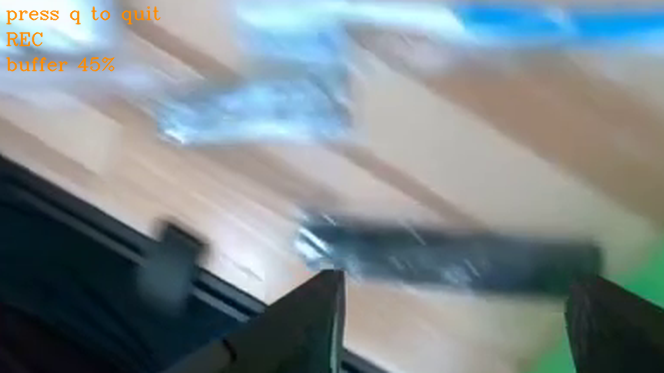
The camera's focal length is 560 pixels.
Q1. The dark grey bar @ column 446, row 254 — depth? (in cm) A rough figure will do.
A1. about 23 centimetres

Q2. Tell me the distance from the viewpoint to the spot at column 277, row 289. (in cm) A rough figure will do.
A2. about 27 centimetres

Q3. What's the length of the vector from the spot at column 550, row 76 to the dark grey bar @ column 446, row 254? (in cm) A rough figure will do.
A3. about 9 centimetres

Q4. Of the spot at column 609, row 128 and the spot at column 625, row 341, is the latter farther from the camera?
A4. no

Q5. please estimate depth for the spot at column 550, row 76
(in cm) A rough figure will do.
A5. about 18 centimetres

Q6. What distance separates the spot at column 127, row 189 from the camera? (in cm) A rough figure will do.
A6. about 27 centimetres

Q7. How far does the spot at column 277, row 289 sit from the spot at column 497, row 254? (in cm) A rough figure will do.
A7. about 11 centimetres

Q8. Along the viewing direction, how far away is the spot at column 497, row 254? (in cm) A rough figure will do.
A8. about 22 centimetres

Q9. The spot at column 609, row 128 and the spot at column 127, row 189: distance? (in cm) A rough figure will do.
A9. about 21 centimetres

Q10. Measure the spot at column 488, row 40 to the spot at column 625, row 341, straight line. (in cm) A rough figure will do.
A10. about 12 centimetres

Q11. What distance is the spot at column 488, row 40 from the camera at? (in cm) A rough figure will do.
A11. about 17 centimetres

